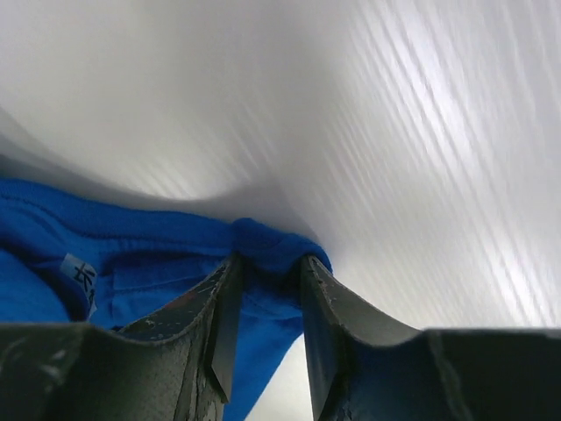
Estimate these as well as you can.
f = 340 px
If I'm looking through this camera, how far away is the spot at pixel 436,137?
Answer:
around 12.2 centimeters
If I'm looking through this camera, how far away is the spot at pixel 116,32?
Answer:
around 11.3 centimeters
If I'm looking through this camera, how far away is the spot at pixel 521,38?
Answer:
around 10.6 centimeters
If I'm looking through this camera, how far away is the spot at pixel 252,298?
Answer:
around 14.9 centimeters
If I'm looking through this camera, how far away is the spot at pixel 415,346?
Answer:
around 3.8 centimeters
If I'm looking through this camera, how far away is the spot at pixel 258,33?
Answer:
around 11.0 centimeters
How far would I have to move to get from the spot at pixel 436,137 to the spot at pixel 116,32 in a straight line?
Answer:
around 11.6 centimeters
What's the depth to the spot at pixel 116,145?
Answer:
around 13.2 centimeters
